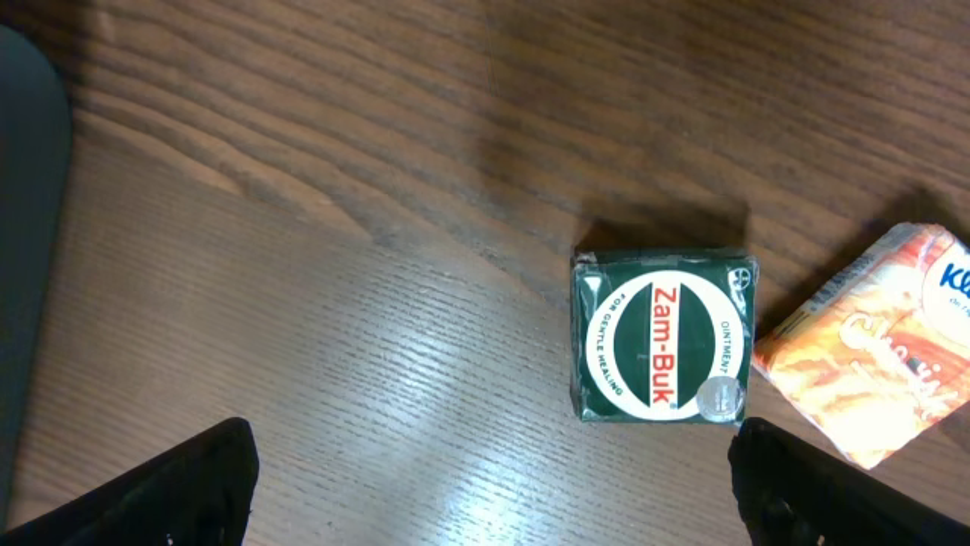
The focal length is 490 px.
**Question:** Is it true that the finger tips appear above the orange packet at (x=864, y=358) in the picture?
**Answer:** No.

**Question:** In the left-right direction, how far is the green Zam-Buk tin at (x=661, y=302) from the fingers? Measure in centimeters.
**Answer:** My estimate is 6.1 cm right.

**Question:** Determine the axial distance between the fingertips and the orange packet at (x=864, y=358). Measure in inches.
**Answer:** 2.6 in forward.

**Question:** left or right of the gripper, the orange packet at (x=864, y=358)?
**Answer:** From what I can see, right.

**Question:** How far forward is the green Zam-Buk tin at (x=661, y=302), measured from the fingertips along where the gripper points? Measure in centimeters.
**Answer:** 7.9 cm forward.

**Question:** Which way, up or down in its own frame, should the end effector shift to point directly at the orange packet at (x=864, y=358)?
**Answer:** Go down.

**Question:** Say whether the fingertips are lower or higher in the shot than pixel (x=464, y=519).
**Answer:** The fingertips are higher in the shot.

